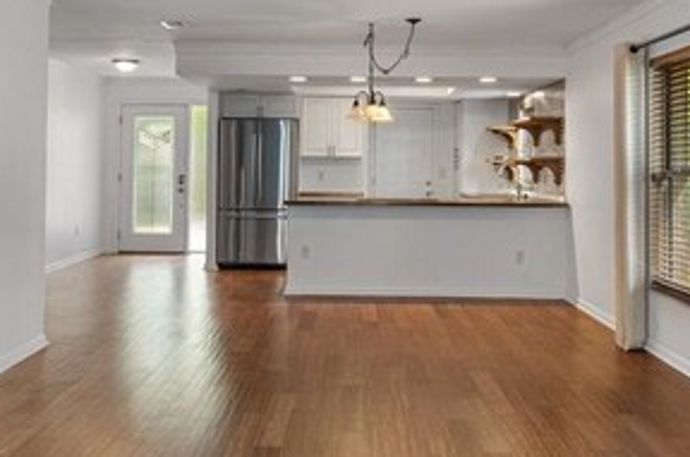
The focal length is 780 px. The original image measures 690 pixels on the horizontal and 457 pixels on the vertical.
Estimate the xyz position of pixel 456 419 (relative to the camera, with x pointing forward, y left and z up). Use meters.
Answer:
(3.96, -0.55, -0.93)

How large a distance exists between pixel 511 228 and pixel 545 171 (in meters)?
1.45

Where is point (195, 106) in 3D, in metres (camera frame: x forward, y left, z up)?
(10.67, 2.05, 1.69)

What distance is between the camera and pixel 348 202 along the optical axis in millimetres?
7552

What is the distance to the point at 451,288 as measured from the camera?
25.0ft

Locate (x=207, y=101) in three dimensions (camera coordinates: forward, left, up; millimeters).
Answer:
(10116, 1790, 1670)

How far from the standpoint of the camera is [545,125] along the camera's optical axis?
8124 mm

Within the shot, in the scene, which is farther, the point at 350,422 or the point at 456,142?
the point at 456,142

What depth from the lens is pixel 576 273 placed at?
23.9 feet

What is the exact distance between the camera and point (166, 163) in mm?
10807

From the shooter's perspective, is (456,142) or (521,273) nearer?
(521,273)

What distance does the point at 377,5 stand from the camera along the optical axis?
5419 mm

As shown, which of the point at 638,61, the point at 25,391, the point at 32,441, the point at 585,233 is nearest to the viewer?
the point at 32,441

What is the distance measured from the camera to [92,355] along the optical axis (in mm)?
5242

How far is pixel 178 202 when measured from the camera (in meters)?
10.8

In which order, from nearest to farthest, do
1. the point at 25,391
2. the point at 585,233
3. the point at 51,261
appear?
the point at 25,391 → the point at 585,233 → the point at 51,261

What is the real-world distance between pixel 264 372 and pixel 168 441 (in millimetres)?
1236

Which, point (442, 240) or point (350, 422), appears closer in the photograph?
point (350, 422)

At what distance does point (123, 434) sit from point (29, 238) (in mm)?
1926

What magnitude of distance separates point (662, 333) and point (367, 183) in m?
5.49

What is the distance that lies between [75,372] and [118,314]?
185 centimetres

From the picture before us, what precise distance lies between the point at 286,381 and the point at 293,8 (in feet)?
8.65

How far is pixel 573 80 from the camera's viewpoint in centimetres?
717
